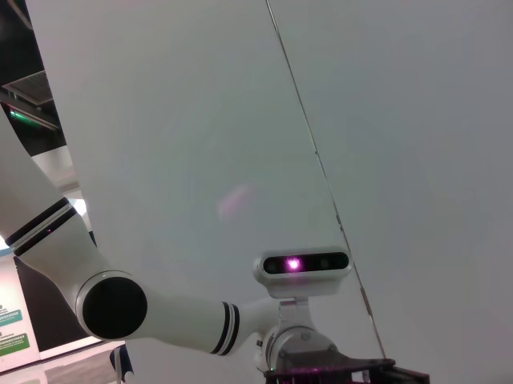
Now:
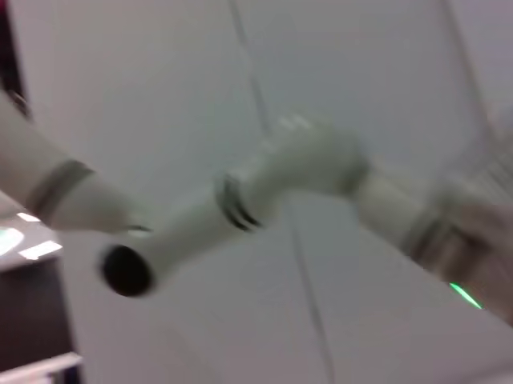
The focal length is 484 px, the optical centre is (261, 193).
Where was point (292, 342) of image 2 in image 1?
[334, 326]
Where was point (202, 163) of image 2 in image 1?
[231, 139]
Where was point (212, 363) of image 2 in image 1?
[251, 348]
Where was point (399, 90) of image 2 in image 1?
[451, 44]
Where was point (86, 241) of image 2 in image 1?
[117, 225]
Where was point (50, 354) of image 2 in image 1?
hidden
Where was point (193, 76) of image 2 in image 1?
[218, 44]
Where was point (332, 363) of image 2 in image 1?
[378, 349]
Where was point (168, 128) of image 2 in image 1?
[195, 103]
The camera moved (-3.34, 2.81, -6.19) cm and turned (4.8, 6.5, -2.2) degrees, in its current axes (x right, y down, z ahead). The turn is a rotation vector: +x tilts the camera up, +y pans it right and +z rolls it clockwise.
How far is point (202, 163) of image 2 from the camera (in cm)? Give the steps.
In image 1: (231, 139)
Lens distortion: small
With the camera's turn undone = (231, 139) rotated by (-4.8, -6.5, 2.2) degrees = (177, 177)
Shift in x = 177 - 202 = -25 px
Pixels from centre = 177 - 261 = -84 px
Depth = (focal length * move right - pixels from centre * move ahead) / shift = (484 * (-3.34) - (-84) * (-6.19)) / (-25) = (-1616.56 - 519.96) / (-25) = -2136.52 / (-25) = 85.5 cm
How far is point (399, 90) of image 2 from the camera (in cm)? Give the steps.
In image 1: (451, 44)
Lens distortion: small
With the camera's turn undone = (451, 44) rotated by (-4.8, -6.5, 2.2) degrees = (391, 98)
Shift in x = 391 - 399 = -8 px, too small to triangulate
Depth ~ 90.0 cm
